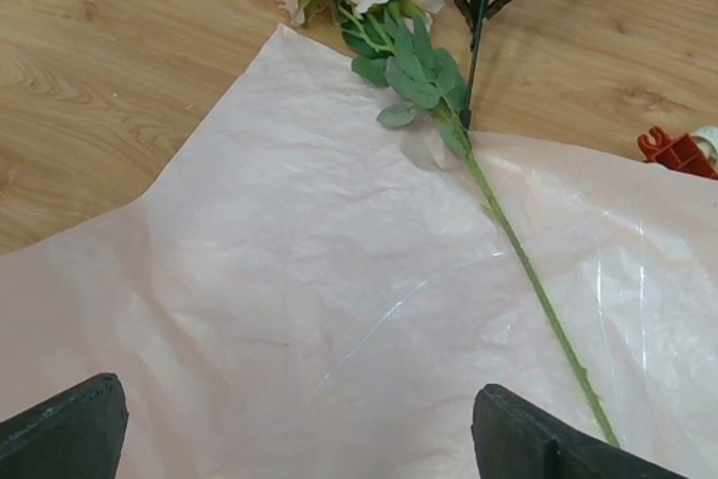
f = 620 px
**Question:** Please find the distance between the paper located at (x=294, y=296) and the gripper's fingertips. [centimeters] A rough figure will do.
**Answer:** 28 centimeters

